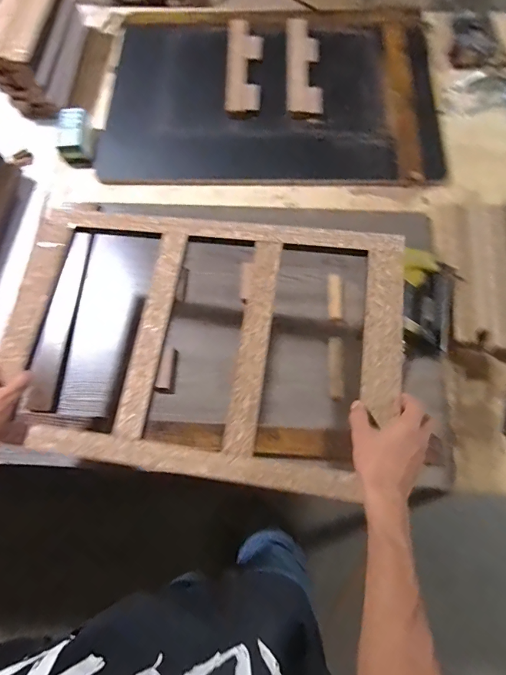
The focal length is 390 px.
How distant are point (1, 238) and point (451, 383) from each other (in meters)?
0.958

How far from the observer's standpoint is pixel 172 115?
0.941m

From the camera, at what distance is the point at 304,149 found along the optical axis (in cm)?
89.3

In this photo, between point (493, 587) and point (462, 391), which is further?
point (493, 587)

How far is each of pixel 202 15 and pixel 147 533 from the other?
1270mm

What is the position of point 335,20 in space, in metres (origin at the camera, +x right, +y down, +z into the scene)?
(0.212, -0.814, 0.990)

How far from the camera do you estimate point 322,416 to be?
0.682 metres

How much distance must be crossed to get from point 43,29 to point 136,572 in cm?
123.2

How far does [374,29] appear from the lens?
98.7 centimetres

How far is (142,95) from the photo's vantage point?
0.953m

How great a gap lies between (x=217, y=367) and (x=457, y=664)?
1812mm

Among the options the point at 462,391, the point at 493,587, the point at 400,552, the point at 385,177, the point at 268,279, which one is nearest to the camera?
the point at 400,552

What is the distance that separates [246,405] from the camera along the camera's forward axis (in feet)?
1.671

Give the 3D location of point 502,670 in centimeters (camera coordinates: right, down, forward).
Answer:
(94.5, 126.0, 145.8)

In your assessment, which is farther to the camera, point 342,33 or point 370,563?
point 342,33

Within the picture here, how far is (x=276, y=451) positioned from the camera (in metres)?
0.646

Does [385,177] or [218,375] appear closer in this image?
[218,375]

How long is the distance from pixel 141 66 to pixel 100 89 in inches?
4.96

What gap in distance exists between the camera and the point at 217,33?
975 millimetres

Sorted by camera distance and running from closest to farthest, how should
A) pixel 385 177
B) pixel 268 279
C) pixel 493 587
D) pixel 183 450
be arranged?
1. pixel 183 450
2. pixel 268 279
3. pixel 385 177
4. pixel 493 587

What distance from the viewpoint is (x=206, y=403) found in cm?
70.2

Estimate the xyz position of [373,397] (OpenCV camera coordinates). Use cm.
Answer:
(15.6, 7.8, 50.0)

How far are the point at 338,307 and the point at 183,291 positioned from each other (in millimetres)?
305
